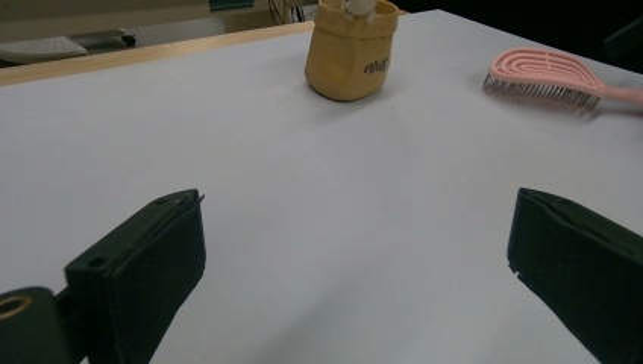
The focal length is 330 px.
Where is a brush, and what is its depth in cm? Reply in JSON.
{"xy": [540, 75], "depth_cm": 33.0}
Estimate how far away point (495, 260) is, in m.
0.190
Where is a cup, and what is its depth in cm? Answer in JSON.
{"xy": [351, 49], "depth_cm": 28.4}
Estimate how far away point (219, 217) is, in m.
0.194
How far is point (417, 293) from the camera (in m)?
0.169
